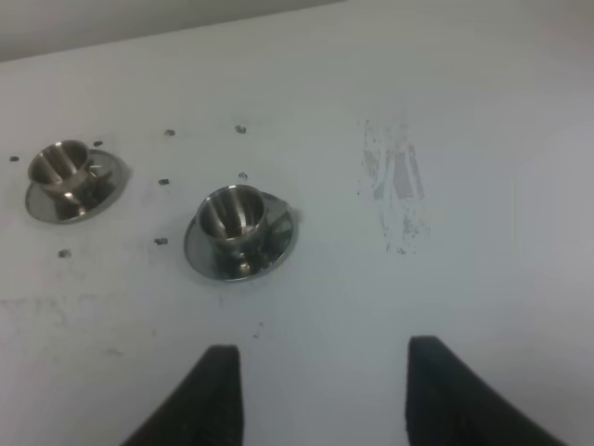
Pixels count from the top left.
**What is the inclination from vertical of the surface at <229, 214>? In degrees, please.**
38

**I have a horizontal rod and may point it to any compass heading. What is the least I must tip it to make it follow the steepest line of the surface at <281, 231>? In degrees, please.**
36

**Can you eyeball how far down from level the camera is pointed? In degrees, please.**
49

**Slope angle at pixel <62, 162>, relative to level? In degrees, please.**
36

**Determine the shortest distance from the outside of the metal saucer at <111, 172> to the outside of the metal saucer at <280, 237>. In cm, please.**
9.4

